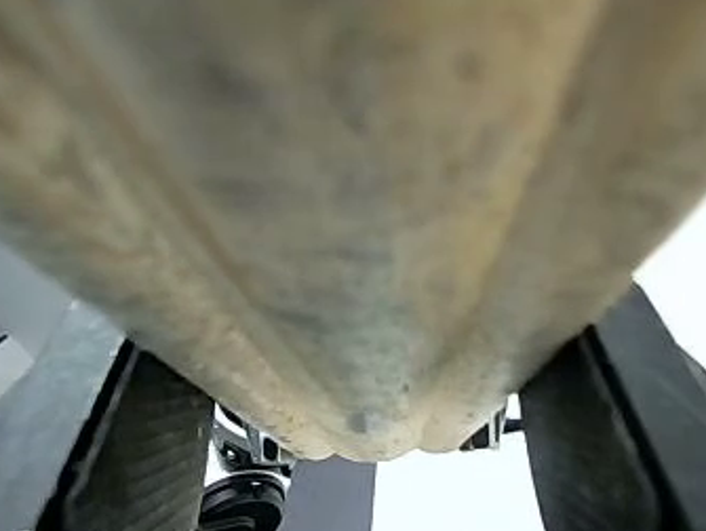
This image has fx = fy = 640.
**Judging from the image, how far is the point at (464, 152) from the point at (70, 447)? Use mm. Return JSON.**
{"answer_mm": 43}

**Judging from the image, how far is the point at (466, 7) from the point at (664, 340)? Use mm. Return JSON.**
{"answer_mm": 46}

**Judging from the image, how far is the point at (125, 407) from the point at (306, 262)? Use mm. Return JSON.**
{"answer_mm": 26}

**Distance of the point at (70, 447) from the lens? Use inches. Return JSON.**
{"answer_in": 2.3}

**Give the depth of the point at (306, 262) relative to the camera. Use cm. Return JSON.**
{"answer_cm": 5.4}

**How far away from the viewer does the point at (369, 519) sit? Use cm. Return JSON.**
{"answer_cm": 49.1}

